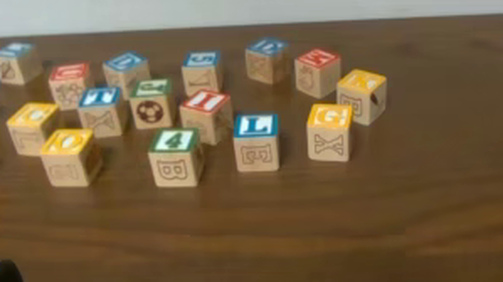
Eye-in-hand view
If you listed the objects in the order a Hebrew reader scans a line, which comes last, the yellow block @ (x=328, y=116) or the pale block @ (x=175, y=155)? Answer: the pale block
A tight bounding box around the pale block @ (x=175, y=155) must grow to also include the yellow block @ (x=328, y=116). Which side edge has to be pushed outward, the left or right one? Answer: right
